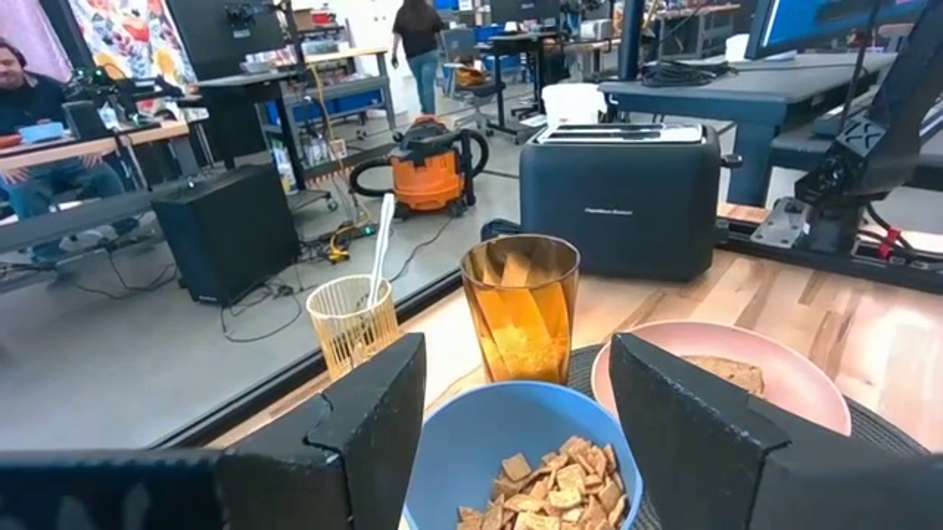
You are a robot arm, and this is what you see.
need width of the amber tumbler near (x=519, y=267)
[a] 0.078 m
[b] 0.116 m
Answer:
a
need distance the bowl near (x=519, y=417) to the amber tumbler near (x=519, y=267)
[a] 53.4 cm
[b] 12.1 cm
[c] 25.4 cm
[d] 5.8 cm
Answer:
b
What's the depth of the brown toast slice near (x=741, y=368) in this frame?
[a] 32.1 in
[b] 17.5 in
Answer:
b
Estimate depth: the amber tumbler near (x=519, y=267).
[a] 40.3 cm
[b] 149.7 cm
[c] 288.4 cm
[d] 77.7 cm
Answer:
a
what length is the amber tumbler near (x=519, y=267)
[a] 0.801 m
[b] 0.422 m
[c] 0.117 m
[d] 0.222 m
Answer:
c
